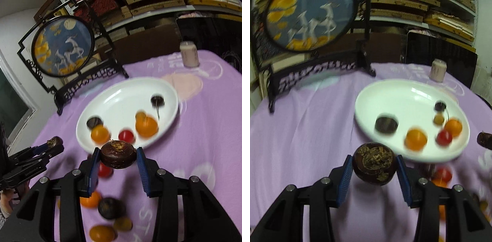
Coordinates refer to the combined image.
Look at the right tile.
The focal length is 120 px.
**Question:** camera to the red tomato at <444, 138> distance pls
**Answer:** 187 millimetres.

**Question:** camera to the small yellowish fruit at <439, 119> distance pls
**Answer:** 234 millimetres.

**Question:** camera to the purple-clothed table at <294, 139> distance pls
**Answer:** 205 millimetres.

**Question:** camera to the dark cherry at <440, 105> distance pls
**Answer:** 266 millimetres.

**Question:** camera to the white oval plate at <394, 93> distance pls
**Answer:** 314 millimetres.

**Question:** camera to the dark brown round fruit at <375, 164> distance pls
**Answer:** 103 millimetres.

